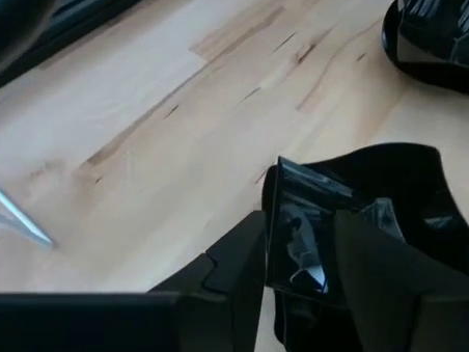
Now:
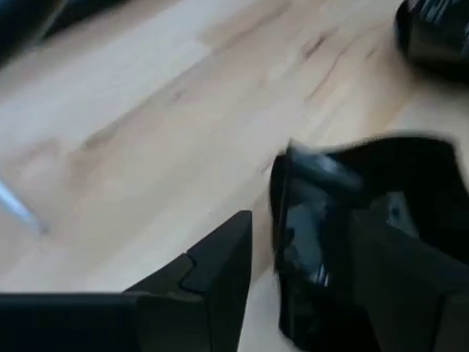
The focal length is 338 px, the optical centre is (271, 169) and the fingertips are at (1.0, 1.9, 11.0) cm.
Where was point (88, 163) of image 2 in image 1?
[93, 180]
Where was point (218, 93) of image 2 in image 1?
[213, 105]
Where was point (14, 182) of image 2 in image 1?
[22, 201]
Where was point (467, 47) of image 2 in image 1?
[455, 47]
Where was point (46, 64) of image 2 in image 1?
[47, 83]
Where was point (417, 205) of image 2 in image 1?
[403, 209]
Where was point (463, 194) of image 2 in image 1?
[448, 197]
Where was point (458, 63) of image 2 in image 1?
[445, 65]
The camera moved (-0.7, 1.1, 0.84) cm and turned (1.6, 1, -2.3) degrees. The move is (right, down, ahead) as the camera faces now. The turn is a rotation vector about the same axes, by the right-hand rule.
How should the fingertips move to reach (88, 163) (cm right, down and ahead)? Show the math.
Match in image 1: (93, 180)
Lens distortion: small
Without the rotation = (93, 180) rotated by (-1.6, -1, 2.3) degrees = (85, 182)
Parallax in y = 182 - 163 = 19 px
Pixels from centre = 182 - 169 = 13 px
Depth = (focal length * move down - pixels from centre * move ahead) / parallax = (338 * 1.1 - 13 * 0.84) / 19 = (371.8 - 10.92) / 19 = 360.88 / 19 = 19.0 cm
Right of the camera = (x - centre x) * depth / focal length = (88 - 271) * 19.0 / 338 = -10.3 cm
Down from the camera = (y - centre y) * depth / focal length = (163 - 169) * 19.0 / 338 = -0.3 cm
Offset = (right, down, depth) - fingertips = (-10.3, -0.3, 19.0) - (1.0, 1.9, 11.0) = (-11.3, -2.2, 8.0) cm
Would closing now pinch that exact spot? no
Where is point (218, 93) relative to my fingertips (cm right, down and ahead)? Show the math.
Match in image 1: (213, 105)
Lens distortion: small
Without the rotation = (213, 105) rotated by (-1.6, -1, 2.3) degrees = (210, 112)
Parallax in y = 112 - 93 = 19 px
Pixels from centre = 112 - 169 = -57 px
Depth = (focal length * move down - pixels from centre * move ahead) / parallax = (338 * 1.1 - (-57) * 0.84) / 19 = (371.8 - (-47.88)) / 19 = 419.68 / 19 = 22.1 cm
Right of the camera = (x - centre x) * depth / focal length = (218 - 271) * 22.1 / 338 = -3.5 cm
Down from the camera = (y - centre y) * depth / focal length = (93 - 169) * 22.1 / 338 = -5.0 cm
Offset = (right, down, depth) - fingertips = (-3.5, -5.0, 22.1) - (1.0, 1.9, 11.0) = (-4.5, -6.9, 11.1) cm
Would closing now pinch that exact spot? no
